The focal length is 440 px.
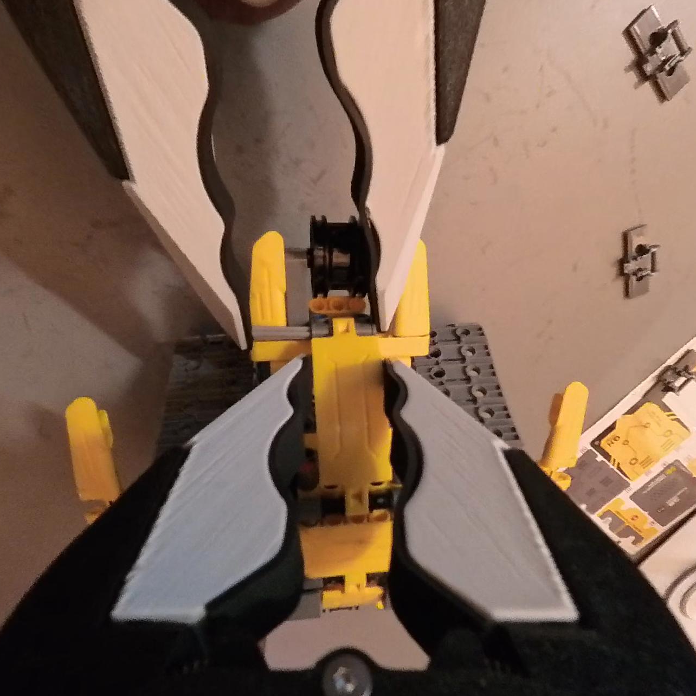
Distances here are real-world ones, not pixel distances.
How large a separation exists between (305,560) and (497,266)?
0.180m

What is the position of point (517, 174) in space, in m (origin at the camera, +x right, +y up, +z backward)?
(0.085, 0.083, -0.228)

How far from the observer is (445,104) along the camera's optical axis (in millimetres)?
120

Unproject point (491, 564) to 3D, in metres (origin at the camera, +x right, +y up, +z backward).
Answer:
(0.023, -0.035, -0.066)

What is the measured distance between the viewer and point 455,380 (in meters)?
0.187

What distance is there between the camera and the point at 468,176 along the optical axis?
0.226m

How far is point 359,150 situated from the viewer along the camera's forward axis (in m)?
0.135

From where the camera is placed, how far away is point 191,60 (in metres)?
0.109

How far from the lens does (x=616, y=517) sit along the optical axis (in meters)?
0.310

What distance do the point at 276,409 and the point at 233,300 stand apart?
5.3cm

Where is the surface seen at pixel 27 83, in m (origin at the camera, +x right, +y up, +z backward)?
(-0.132, 0.107, -0.201)

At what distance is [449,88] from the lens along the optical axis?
0.118 m

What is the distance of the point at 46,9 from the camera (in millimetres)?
102

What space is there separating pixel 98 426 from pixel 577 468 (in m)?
0.289

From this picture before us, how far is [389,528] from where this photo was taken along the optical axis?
14.4cm
